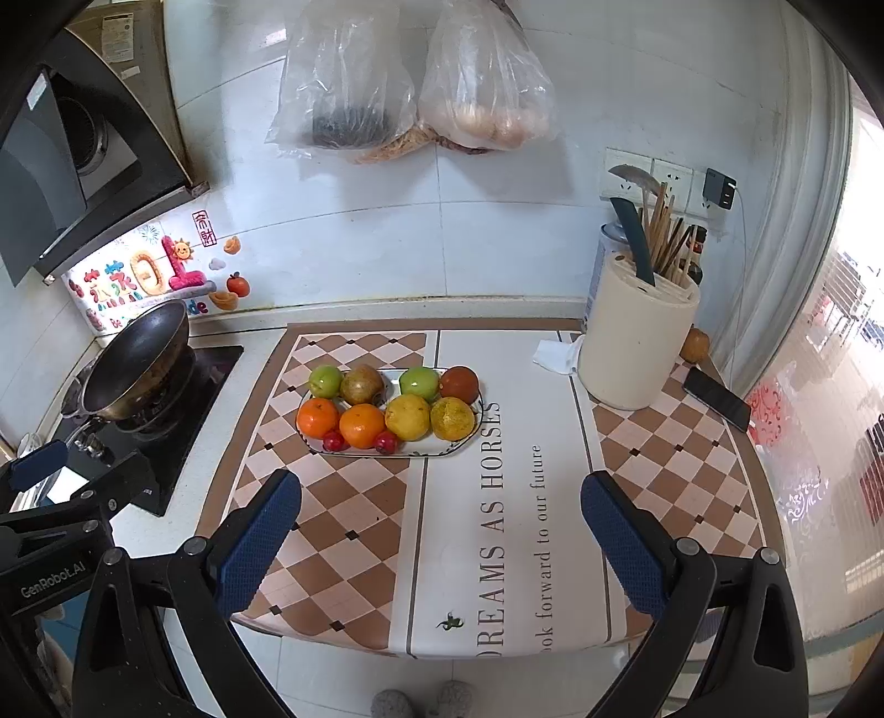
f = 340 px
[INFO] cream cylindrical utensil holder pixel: (636, 342)
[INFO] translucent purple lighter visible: no
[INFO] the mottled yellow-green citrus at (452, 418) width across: 6 cm
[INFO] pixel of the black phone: (717, 399)
